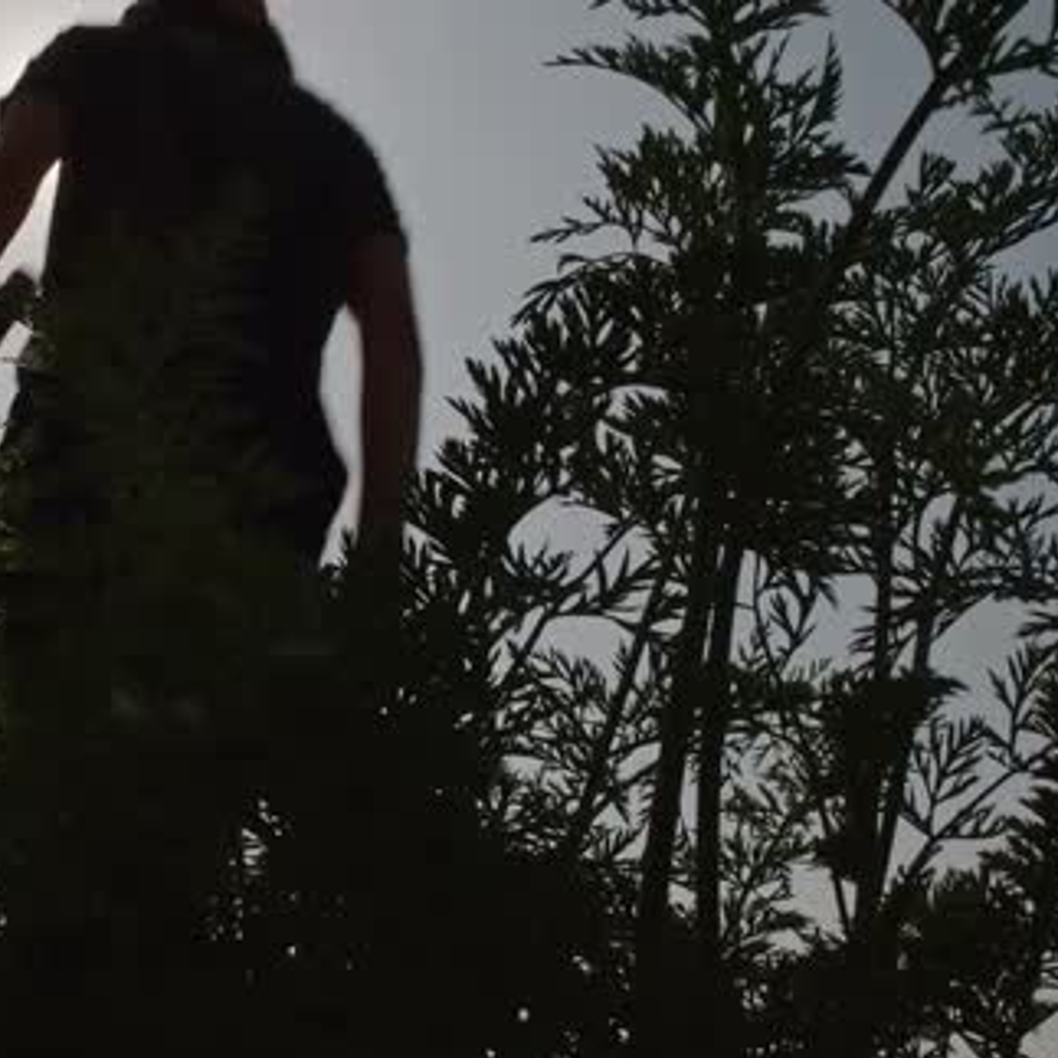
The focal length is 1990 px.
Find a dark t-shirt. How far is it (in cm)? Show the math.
Position in the image: (191, 178)
Opposite edges: (106, 27), (342, 486)
Apparent size = sqrt((342 - 106)^2 + (486 - 27)^2) = 516 px
True size: about 62.0 cm
Distance = focal length * true size / apparent size = 1990 * 62.0 / 516 = 239.1 cm
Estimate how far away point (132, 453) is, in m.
1.408
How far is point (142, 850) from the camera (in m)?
1.369
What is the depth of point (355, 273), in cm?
258.3
